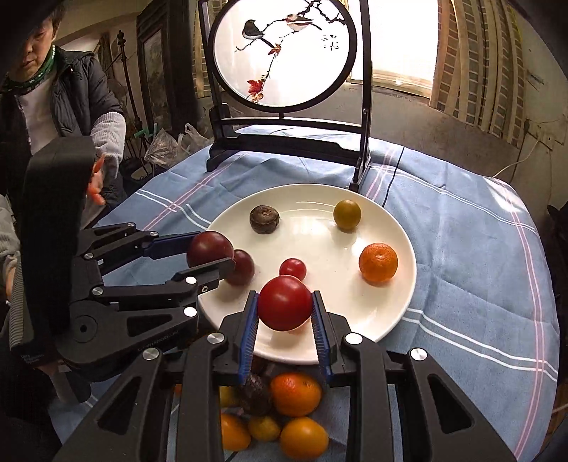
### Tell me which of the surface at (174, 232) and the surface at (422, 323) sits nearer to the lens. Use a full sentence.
Looking at the surface at (174, 232) and the surface at (422, 323), what sits nearer the lens is the surface at (422, 323).

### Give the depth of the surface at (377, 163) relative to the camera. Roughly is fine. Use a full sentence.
The surface at (377, 163) appears at a camera distance of 45 centimetres.

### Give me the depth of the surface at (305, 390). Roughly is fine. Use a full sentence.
The camera depth at the surface at (305, 390) is 14 centimetres.

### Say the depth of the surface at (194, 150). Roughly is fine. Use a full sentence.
The picture puts the surface at (194, 150) at a depth of 118 centimetres.

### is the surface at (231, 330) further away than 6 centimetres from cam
yes

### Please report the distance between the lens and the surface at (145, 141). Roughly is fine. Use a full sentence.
The camera is separated from the surface at (145, 141) by 154 centimetres.

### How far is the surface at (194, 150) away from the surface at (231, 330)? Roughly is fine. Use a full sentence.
Measured in 3D, the distance from the surface at (194, 150) to the surface at (231, 330) is 136 centimetres.

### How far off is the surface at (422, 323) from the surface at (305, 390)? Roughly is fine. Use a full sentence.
The surface at (422, 323) lies at a distance from the surface at (305, 390) of about 14 centimetres.

